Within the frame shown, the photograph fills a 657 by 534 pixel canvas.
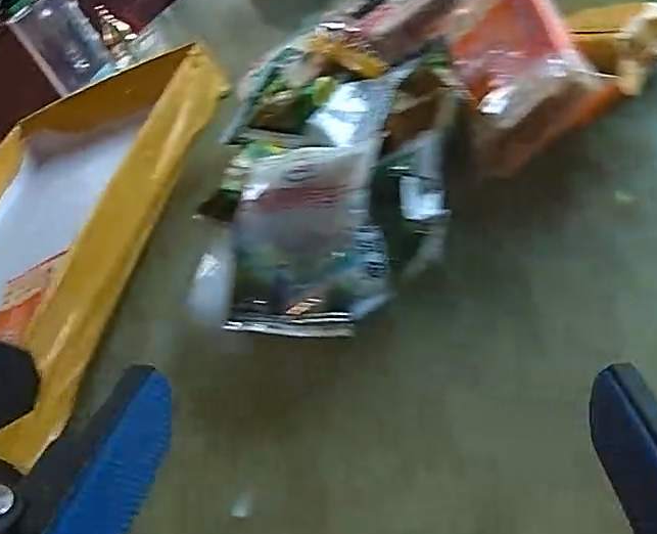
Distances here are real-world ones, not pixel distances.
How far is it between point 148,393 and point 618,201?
0.217 meters

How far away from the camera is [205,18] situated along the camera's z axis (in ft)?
1.985

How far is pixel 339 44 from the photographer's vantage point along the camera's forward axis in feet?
1.100

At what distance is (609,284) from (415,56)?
6.31 inches

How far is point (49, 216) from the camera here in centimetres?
43.3

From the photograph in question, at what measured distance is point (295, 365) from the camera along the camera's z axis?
28.0 centimetres

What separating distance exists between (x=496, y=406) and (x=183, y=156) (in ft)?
0.818

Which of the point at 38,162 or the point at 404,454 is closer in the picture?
the point at 404,454

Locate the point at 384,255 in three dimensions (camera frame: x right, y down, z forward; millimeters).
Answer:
(21, -4, 236)

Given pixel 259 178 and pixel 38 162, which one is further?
pixel 38 162

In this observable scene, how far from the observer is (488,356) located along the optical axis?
0.235m

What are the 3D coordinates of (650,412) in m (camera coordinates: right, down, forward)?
(0.051, 0.024, 0.089)

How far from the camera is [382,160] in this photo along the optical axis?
0.821 ft

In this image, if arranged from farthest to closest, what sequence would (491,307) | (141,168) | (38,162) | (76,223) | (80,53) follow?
(80,53), (38,162), (76,223), (141,168), (491,307)

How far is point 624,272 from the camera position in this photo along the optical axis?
8.93 inches

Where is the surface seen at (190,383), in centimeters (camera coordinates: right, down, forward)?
(-6.8, 5.8, 30.3)

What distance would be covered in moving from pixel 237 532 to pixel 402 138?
17.4 centimetres

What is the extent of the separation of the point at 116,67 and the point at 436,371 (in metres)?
0.566

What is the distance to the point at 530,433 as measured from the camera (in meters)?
0.205

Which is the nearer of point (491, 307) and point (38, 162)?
point (491, 307)

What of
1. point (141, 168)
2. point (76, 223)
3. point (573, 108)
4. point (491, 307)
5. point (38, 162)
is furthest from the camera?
point (38, 162)

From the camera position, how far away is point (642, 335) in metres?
0.206

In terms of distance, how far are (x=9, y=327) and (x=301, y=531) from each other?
0.197 meters
